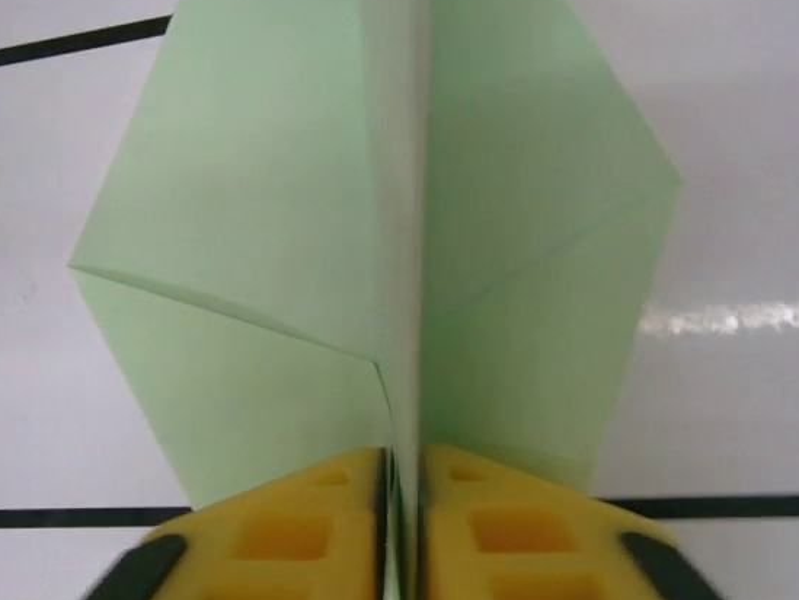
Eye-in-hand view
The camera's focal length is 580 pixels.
In which direction and by how much should the end effector translate sideways to align with the pale green paper plane at x=380, y=217? (in m) Tell me briefly.

Just about 0.004m left.

From the camera, how far is the pale green paper plane at x=380, y=217? (in m) Answer in a sentence.

It's roughly 0.107m from the lens.

